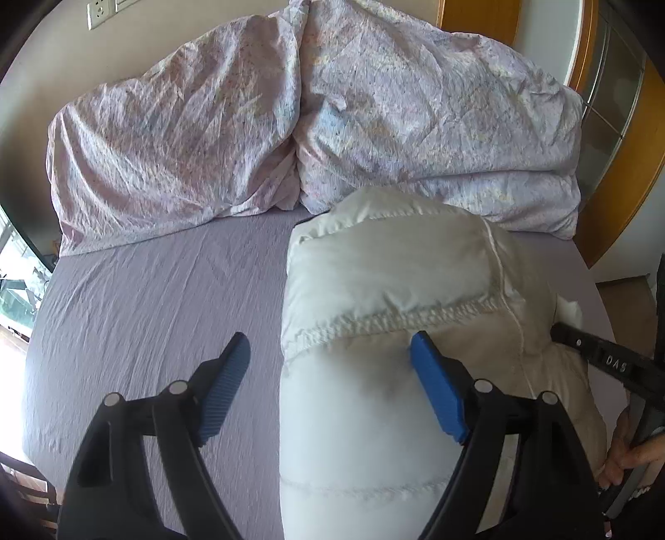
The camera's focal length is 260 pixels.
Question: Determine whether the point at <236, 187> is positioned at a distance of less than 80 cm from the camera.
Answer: Yes.

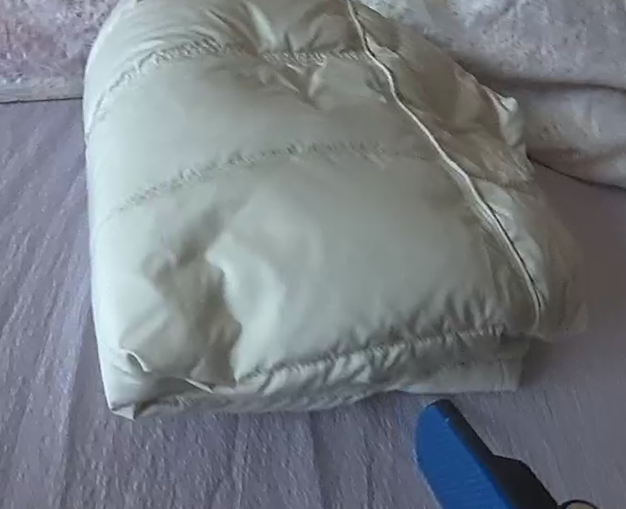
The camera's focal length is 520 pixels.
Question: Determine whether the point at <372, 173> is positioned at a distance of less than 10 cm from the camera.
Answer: No.

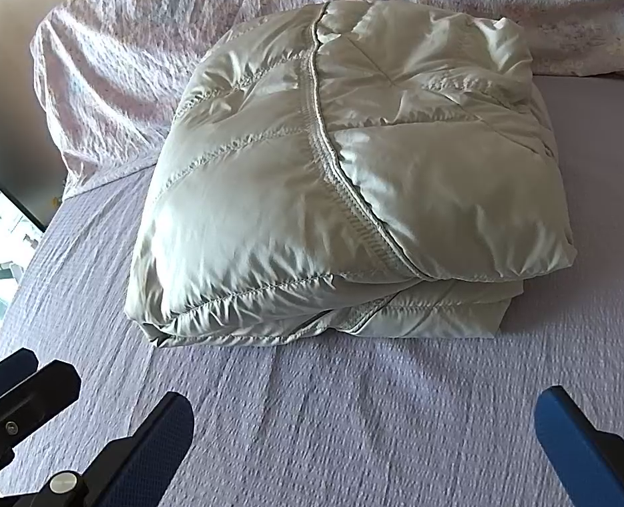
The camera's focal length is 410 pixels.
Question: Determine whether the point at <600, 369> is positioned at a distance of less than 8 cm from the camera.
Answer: No.

